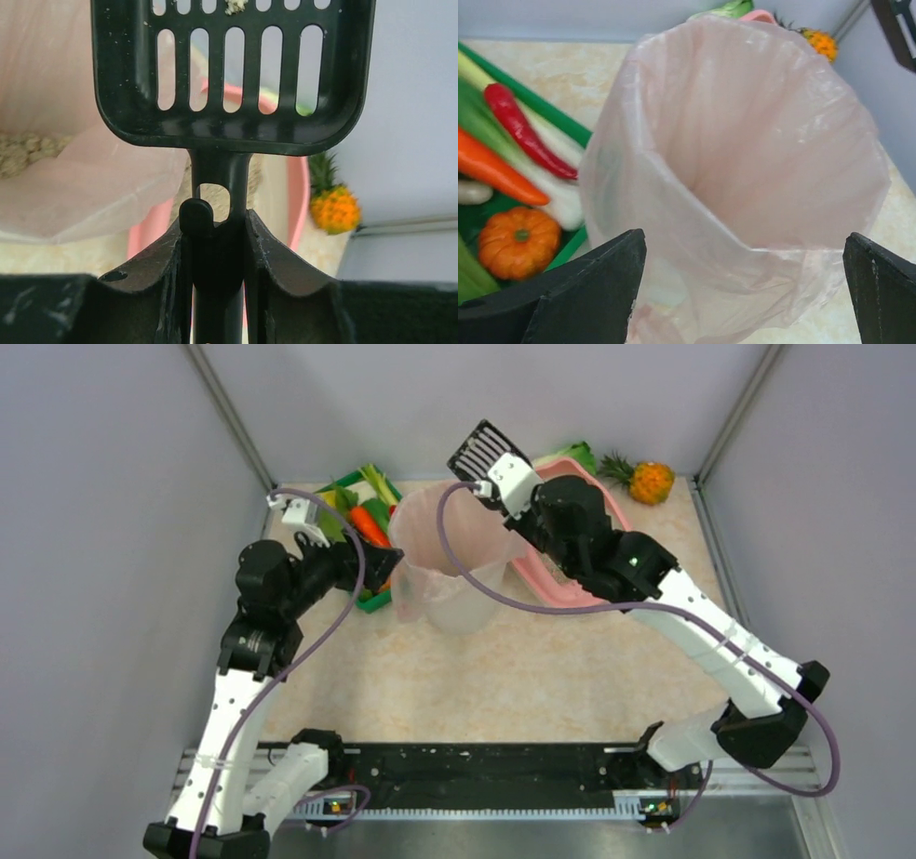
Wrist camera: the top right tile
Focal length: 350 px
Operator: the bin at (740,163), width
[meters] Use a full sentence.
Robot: Measured across, the bin at (740,163) comes to 0.270 m.
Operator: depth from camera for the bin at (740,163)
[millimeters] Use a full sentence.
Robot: The distance from the camera to the bin at (740,163) is 409 mm.
